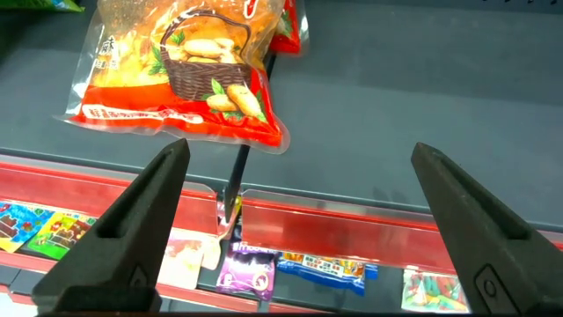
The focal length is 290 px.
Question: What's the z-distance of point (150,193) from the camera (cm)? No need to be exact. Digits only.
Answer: 9

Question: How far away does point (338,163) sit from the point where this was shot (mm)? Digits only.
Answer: 214

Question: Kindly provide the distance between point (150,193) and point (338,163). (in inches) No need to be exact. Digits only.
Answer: 6

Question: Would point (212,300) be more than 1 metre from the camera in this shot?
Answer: No

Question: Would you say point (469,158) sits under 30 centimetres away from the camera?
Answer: Yes

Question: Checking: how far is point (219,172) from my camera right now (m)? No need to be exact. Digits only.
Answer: 0.21

